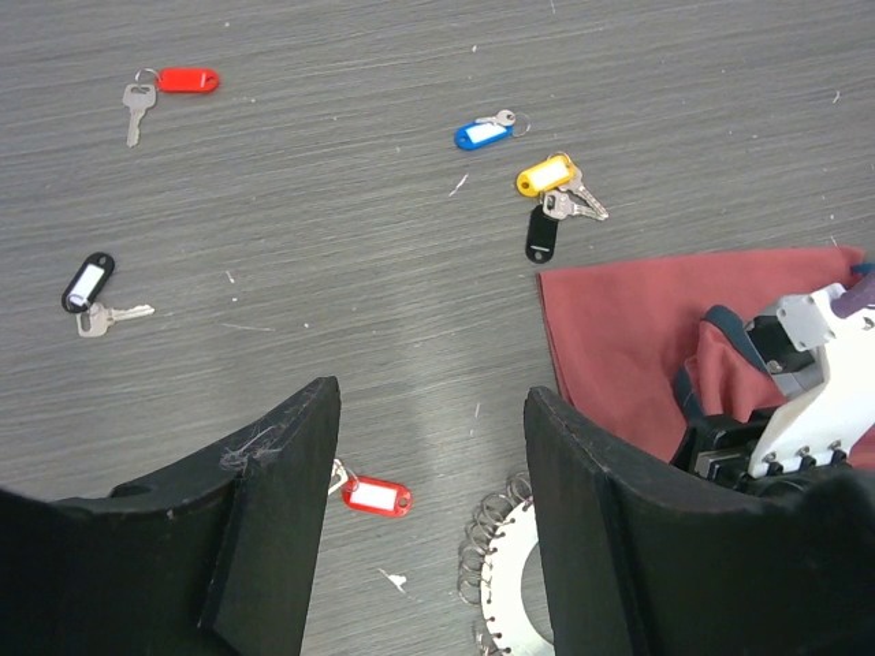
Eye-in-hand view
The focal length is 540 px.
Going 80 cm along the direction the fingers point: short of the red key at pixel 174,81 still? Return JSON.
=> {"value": false}
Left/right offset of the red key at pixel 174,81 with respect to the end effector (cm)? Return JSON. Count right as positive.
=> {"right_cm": -20.5}
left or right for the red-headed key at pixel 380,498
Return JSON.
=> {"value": "left"}
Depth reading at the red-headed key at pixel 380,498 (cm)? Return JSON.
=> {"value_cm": 36.8}
